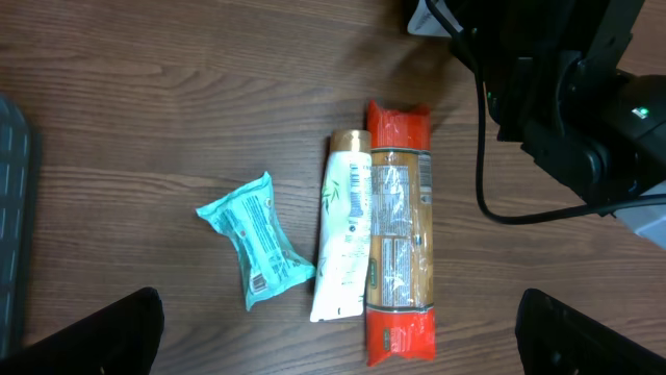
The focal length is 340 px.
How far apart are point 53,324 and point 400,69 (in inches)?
19.02

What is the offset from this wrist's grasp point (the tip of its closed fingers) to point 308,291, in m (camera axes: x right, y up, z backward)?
(-0.029, -0.085, -0.296)

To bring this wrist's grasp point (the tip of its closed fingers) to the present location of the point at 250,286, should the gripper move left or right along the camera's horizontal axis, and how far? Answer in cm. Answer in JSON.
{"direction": "left", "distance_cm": 8.7}

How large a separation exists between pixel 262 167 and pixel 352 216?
119 mm

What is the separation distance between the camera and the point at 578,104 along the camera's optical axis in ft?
0.737

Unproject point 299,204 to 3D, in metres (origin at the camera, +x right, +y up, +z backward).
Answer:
(-0.041, -0.019, -0.399)

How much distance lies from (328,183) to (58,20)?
341 mm

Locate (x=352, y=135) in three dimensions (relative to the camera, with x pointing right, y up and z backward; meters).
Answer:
(0.020, 0.058, -0.377)

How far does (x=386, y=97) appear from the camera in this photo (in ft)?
1.438

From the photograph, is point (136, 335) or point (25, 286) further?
point (25, 286)

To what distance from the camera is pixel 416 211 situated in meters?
0.388

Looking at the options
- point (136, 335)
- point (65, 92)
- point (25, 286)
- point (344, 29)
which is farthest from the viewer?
point (344, 29)

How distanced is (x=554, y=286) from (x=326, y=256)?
0.337 meters

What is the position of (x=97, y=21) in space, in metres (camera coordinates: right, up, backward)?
(-0.262, 0.185, -0.370)

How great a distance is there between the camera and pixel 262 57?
1.336ft

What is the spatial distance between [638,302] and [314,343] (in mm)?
485

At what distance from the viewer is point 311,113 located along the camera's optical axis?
0.414 m

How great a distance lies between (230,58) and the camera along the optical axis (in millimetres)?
398

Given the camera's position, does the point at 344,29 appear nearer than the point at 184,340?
No

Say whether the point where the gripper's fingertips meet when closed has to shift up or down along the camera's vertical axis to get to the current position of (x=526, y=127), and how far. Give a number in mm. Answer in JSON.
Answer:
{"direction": "up", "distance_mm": 79}

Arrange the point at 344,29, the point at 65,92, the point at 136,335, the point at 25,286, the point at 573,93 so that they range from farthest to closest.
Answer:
the point at 344,29, the point at 65,92, the point at 25,286, the point at 573,93, the point at 136,335

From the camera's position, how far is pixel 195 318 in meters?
0.362

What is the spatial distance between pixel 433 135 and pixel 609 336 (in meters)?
0.401

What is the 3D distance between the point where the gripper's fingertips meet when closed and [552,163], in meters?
0.208

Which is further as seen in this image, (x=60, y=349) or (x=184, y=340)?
(x=184, y=340)

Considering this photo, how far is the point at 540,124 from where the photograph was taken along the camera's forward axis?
23.3cm

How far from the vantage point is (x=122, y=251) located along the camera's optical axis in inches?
13.90
